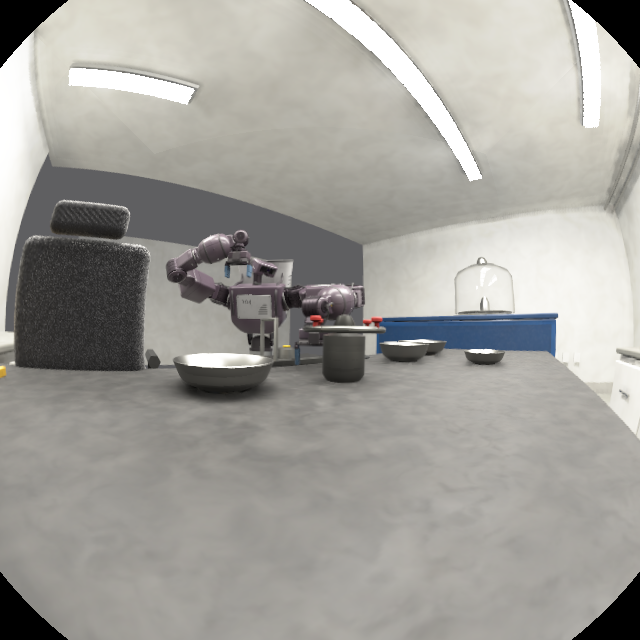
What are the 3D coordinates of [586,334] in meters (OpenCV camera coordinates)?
(4.280, 0.233, 2.249)

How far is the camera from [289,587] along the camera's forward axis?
0.220 feet

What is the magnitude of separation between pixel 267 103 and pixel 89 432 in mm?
2674

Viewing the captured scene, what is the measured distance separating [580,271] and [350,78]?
4317 mm

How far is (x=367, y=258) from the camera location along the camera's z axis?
574.5 cm

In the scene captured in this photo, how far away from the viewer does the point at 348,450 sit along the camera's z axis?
0.765 ft

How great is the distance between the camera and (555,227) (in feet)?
8.564

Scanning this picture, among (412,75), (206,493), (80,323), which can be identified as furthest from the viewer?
(412,75)

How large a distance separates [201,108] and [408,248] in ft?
15.032

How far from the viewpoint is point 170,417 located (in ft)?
0.911

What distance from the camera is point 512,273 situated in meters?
3.311

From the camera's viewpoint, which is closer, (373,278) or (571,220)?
(571,220)

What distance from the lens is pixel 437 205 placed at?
3.527 m

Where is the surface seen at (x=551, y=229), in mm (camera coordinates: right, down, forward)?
(3993, -1561, 2675)

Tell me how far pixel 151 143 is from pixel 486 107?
11.968 ft

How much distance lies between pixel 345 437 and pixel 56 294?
0.747 m

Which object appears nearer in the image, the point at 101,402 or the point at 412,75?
the point at 101,402

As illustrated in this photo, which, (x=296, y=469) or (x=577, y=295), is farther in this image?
(x=577, y=295)

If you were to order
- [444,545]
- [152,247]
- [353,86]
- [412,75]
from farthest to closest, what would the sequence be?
[152,247] > [353,86] > [412,75] > [444,545]

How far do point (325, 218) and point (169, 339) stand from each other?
4701mm

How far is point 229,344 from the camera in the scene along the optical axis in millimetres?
6547

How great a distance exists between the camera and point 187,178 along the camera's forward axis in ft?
9.156

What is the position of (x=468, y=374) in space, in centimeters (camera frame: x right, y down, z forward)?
(44.5, 16.3, 63.1)
